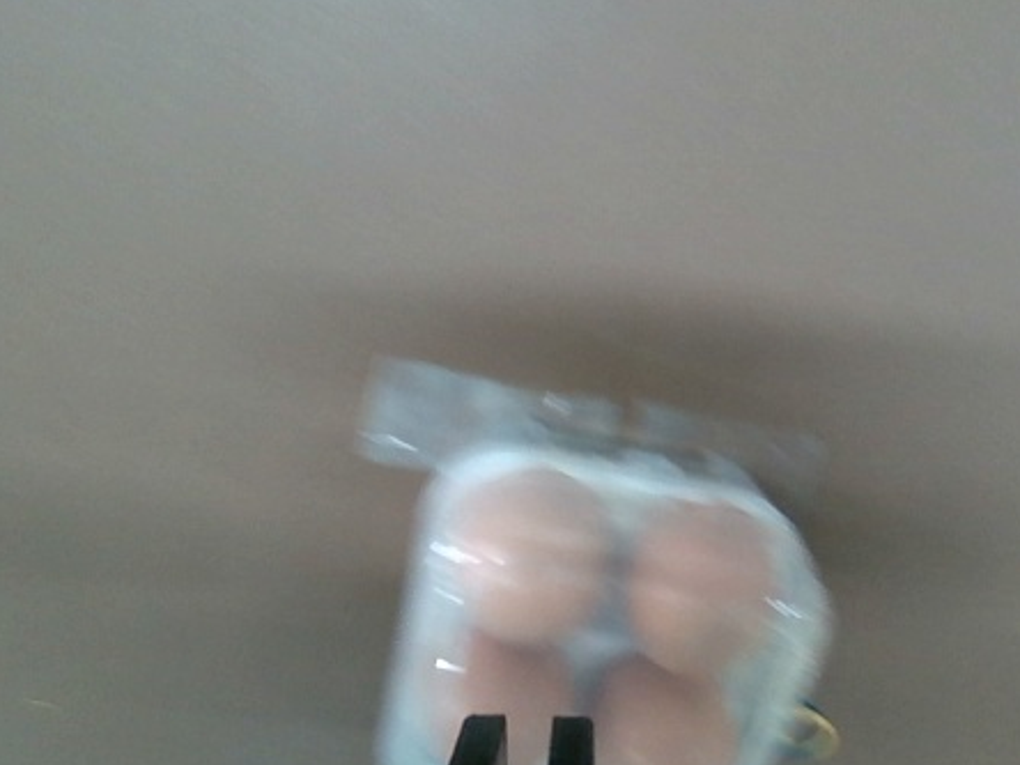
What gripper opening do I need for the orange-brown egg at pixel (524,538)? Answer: 4.0 cm
